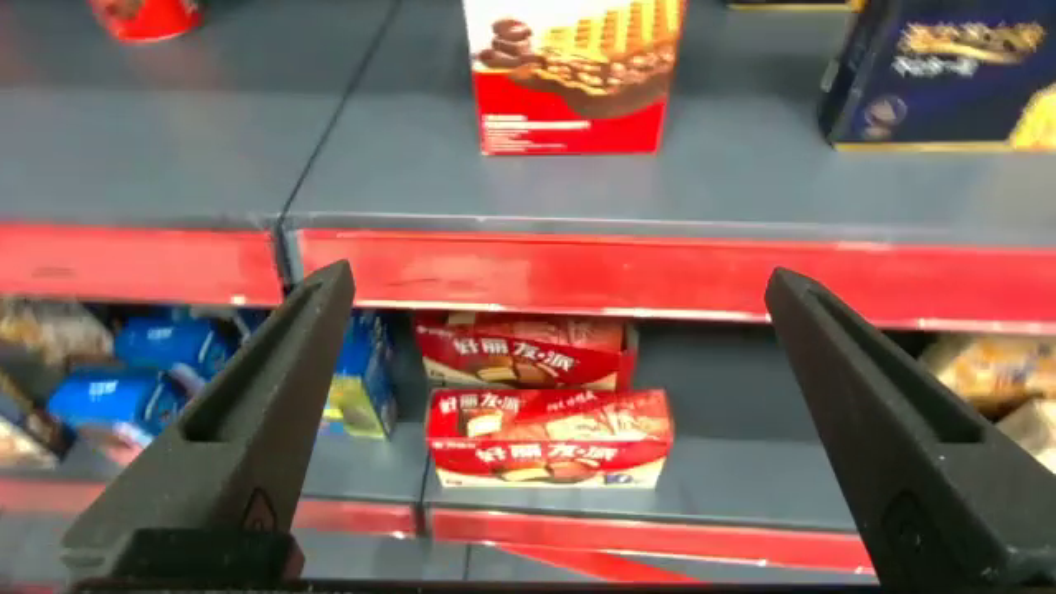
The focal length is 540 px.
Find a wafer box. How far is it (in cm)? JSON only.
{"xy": [570, 58], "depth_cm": 26.4}
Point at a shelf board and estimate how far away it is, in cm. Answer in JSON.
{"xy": [467, 231], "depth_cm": 27.9}
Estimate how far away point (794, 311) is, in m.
0.113
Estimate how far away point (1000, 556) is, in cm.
6.3
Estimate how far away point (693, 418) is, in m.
0.650
